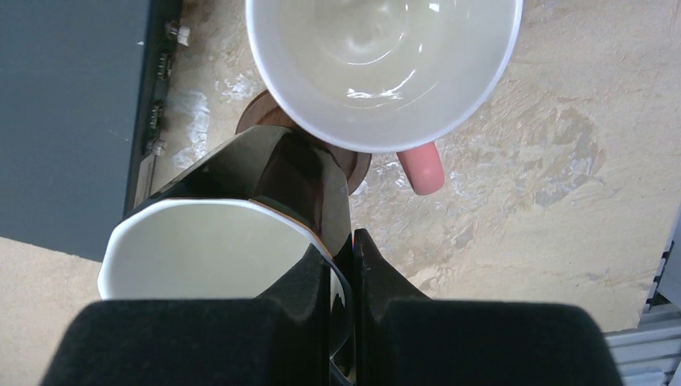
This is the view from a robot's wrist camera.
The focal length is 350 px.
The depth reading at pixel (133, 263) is 11.4 cm.
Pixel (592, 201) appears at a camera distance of 26.7 cm.
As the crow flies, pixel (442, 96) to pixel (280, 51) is 6.1 cm.
